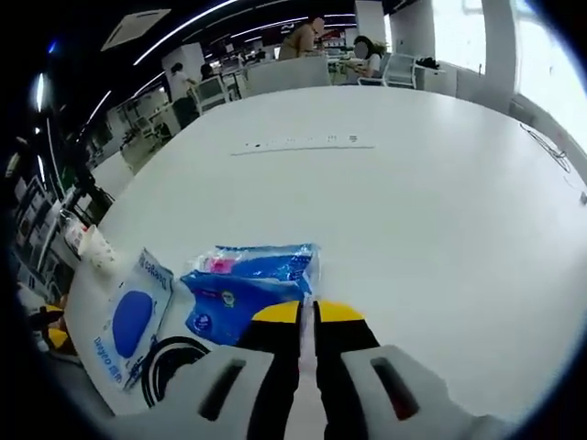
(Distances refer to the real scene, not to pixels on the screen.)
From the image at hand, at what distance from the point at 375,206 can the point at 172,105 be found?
156.42 inches

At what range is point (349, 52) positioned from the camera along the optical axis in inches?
104.37

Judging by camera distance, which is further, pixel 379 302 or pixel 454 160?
pixel 454 160

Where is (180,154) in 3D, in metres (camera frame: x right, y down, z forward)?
(-0.409, -0.202, 0.536)

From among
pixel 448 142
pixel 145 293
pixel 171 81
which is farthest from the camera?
pixel 171 81

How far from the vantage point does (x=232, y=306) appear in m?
0.143

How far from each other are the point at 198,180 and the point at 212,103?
2609 millimetres

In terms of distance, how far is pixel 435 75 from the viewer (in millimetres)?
1796

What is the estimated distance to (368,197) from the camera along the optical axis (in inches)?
10.67

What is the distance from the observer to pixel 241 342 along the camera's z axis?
0.063 metres

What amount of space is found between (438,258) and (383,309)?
9.4 cm

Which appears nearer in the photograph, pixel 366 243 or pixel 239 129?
pixel 366 243

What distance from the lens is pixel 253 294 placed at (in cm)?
13.8

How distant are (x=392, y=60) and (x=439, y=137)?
273.6cm

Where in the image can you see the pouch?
[133, 316]

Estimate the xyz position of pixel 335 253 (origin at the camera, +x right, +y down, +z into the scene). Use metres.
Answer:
(0.039, 0.045, 0.221)

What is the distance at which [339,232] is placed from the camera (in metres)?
0.240

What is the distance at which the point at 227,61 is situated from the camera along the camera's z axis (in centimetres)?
239.4
